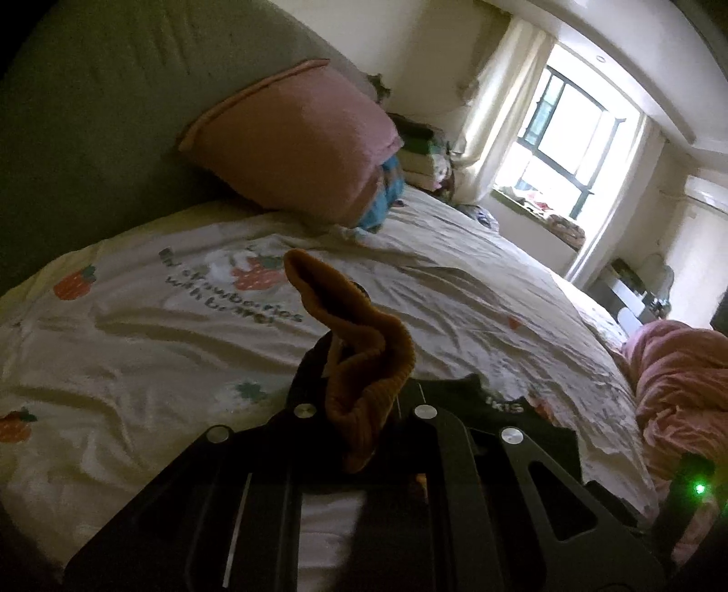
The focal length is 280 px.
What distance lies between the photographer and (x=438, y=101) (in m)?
2.167

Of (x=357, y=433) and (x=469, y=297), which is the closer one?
(x=357, y=433)

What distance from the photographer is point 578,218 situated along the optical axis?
272.6cm

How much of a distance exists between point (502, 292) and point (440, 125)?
7.065ft

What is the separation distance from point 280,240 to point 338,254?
0.413 feet

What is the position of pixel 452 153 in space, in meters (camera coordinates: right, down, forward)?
(0.842, -1.285, 2.320)

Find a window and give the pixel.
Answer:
(564, 159)

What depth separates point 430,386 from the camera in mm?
374

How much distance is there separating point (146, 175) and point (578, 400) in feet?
3.397

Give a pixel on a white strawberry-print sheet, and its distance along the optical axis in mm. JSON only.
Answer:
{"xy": [137, 329], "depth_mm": 248}

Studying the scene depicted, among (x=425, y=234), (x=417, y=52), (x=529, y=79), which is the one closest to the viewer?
(x=425, y=234)

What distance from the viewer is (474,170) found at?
2256mm

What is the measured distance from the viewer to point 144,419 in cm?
18.2

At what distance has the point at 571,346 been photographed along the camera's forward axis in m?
0.690

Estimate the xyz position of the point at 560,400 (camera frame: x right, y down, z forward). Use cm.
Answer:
(43.1, 24.1, 46.6)

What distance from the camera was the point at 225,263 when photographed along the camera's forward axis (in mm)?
413

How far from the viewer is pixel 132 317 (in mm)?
254

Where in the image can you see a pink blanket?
[677, 397]

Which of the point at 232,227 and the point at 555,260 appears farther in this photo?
the point at 555,260

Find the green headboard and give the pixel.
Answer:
(91, 114)

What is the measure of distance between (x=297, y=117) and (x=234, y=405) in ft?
1.874
